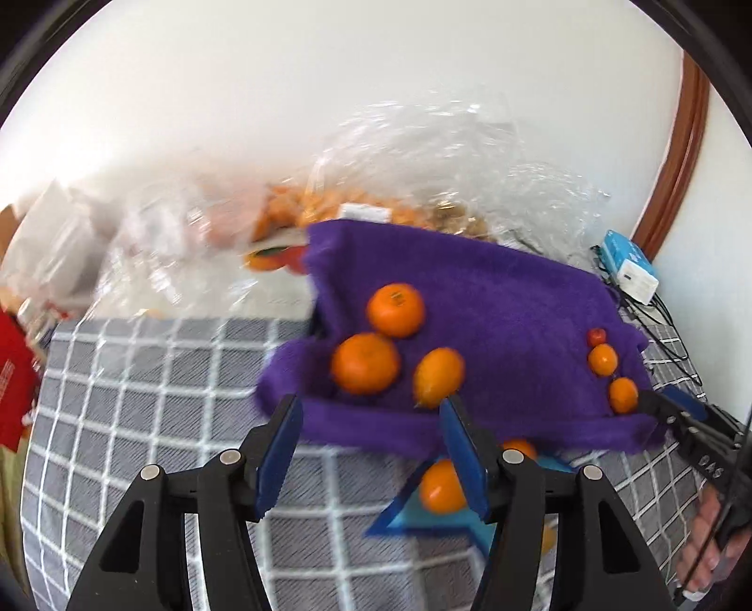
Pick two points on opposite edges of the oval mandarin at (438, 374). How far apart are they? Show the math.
True size ≈ 4.1 cm
Edges: (413, 394), (462, 357)
Size in the image = sqrt((462 - 413)^2 + (394 - 357)^2) = 61 px
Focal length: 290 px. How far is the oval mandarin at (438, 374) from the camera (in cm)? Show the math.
Distance = focal length * true size / size in the image = 290 * 4.1 / 61 = 19.5 cm
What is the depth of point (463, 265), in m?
0.290
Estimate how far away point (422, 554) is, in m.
0.126
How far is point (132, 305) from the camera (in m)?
0.194
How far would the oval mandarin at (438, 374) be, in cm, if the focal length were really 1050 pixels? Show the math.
Distance = focal length * true size / size in the image = 1050 * 4.1 / 61 = 70.6 cm
